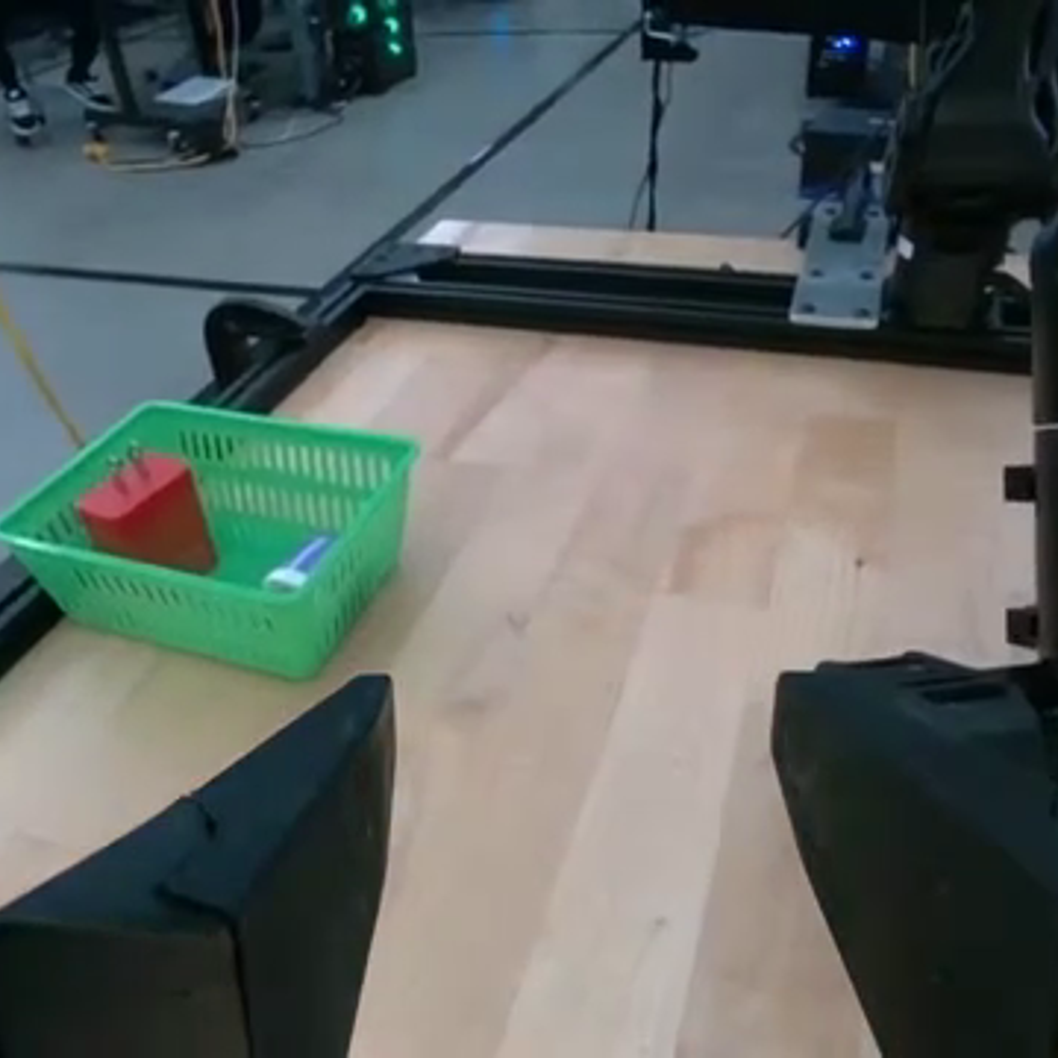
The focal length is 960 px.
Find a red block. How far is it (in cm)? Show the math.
Position in the image: (142, 512)
Edge pixels: (92, 538), (202, 506)
Size in the image = √((202 − 92)² + (538 − 506)²) = 115 px
Actual size ≈ 4.8 cm
Distance from the camera = focal length × actual size / size in the image = 960 × 4.8 / 115 = 40.1 cm
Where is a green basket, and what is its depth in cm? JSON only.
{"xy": [298, 480], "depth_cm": 45.1}
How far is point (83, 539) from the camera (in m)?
0.422
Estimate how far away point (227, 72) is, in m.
4.190
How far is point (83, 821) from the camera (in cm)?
34.4
